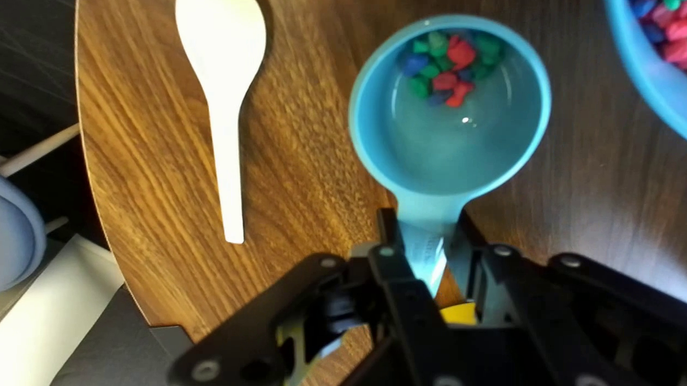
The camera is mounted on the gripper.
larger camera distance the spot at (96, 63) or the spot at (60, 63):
the spot at (60, 63)
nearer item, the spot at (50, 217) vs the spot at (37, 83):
the spot at (37, 83)
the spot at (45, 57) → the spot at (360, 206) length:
1.53 m
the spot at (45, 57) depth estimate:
1.31 m
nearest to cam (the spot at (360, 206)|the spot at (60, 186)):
the spot at (360, 206)
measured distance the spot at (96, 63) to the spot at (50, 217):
1.96 m
